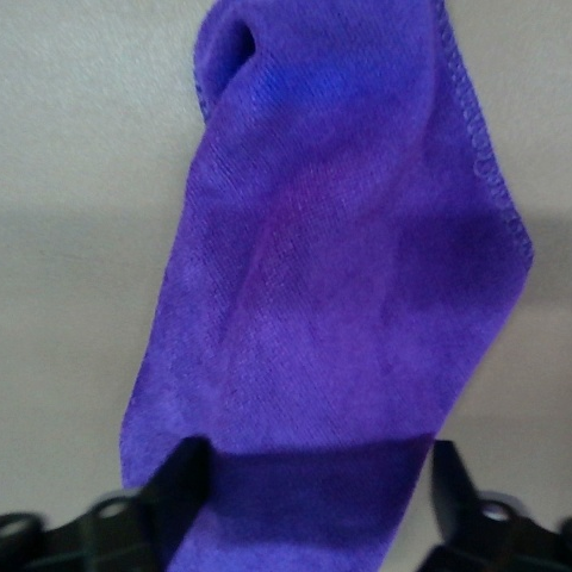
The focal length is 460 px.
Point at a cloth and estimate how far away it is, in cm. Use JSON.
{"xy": [325, 275], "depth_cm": 13.0}
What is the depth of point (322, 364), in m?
0.132
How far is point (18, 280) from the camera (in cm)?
15.9
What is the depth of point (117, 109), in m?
0.143
